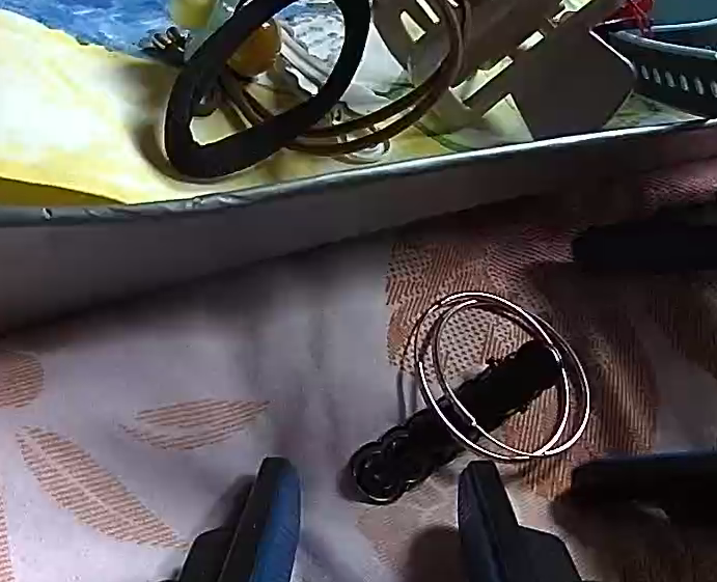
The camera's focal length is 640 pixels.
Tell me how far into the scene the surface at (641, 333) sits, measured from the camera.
16.2 cm.
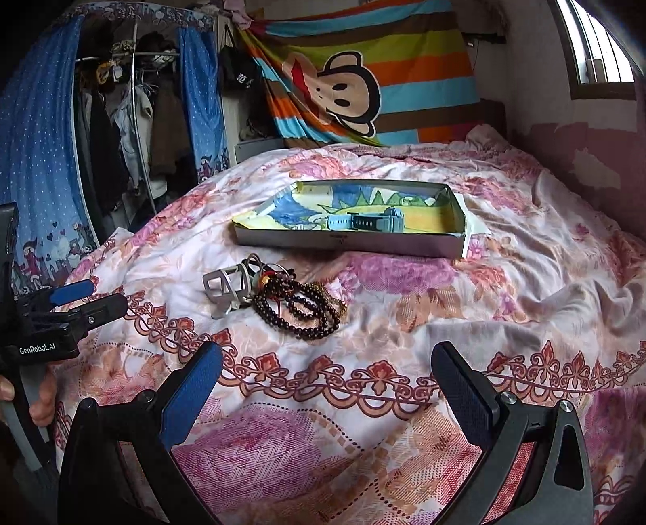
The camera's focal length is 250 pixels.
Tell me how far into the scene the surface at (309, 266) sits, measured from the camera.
35.8 cm.
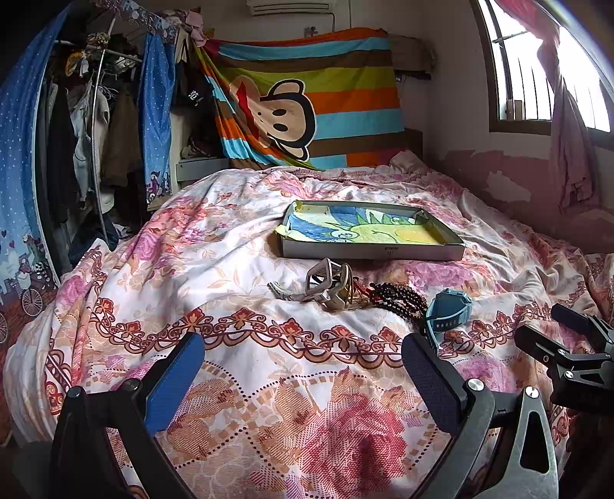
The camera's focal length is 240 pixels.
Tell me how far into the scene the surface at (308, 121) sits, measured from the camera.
153.8 cm.
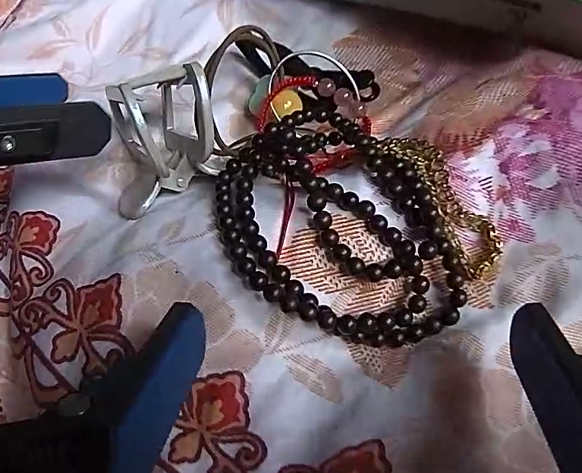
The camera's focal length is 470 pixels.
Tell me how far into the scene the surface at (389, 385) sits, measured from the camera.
12.4 cm.
